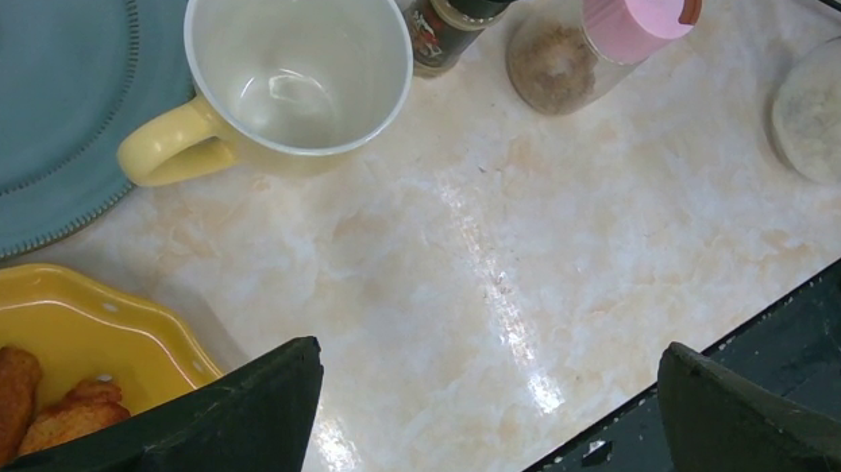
Moving the yellow bowl at pixel column 97, row 332 away from the photo's centre by pulling: which side is the puller on, left or right?
[1] left
[2] right
[1]
Would the part of the blue plate at pixel column 26, row 103 be in the half of this photo touching the neighbouring image if the neighbour went on the right?
[1] no
[2] yes
[1]
